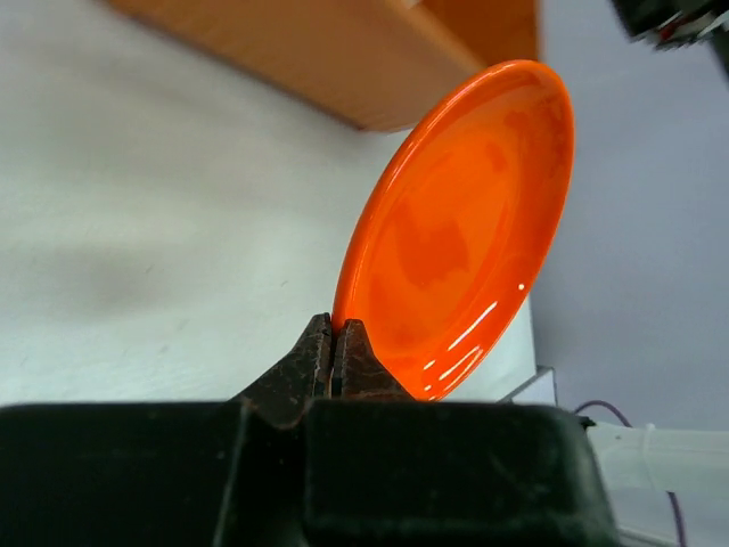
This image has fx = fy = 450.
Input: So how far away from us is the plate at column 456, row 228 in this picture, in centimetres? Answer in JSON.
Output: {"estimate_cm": 20.6}
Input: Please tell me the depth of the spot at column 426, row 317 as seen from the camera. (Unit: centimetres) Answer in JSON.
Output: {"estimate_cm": 21.6}
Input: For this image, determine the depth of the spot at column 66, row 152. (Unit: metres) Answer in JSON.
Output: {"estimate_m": 0.261}
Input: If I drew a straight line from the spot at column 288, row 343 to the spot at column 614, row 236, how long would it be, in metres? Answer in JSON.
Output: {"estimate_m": 0.638}
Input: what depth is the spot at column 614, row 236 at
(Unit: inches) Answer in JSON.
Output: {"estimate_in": 29.9}
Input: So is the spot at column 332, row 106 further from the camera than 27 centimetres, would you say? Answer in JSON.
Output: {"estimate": true}
